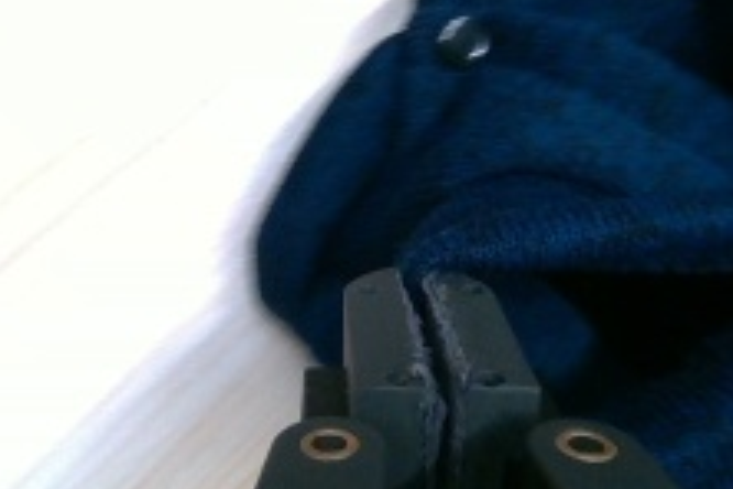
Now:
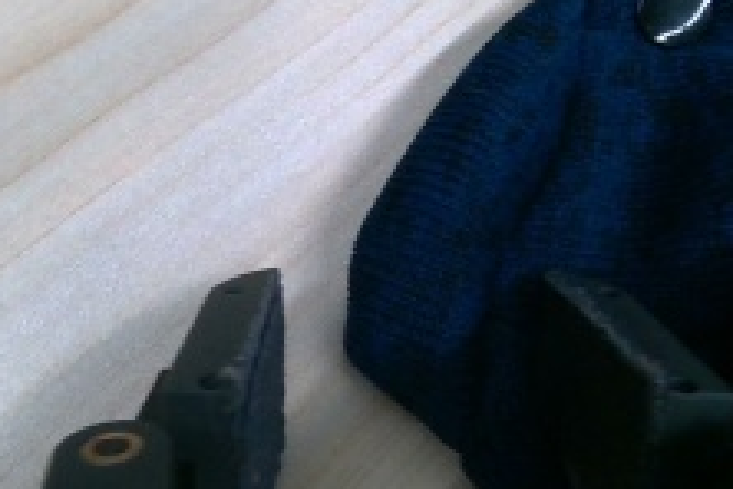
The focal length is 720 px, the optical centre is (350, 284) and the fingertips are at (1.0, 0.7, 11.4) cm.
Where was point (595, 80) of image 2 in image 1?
[407, 106]
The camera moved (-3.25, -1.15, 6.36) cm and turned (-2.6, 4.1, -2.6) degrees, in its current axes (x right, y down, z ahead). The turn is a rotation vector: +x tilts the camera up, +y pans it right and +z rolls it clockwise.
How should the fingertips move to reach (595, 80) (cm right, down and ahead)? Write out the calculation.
In image 1: (407, 106)
Lens distortion: small
Corrected for the turn = (407, 106) rotated by (2.6, -4.1, 2.6) degrees = (365, 73)
Shift in x = 365 − 595 = -230 px
Pixels from centre = 365 − 350 = 15 px
Depth = (focal length × move right − pixels from centre × move ahead) / shift = (720 × (-3.25) − 15 × 6.36) / (-230) = (-2340 − 95.4) / (-230) = -2435.4 / (-230) = 10.6 cm
Right of the camera = (x − centre x) × depth / focal length = (595 − 350) × 10.6 / 720 = 3.6 cm
Down from the camera = (y − centre y) × depth / focal length = (80 − 284) × 10.6 / 720 = -3.0 cm
From the fingertips = (right, down, depth) − fingertips = (3.6, -3.0, 10.6) − (1.0, 0.7, 11.4) = (2.6, -3.7, -0.8) cm
Between the fingers? no
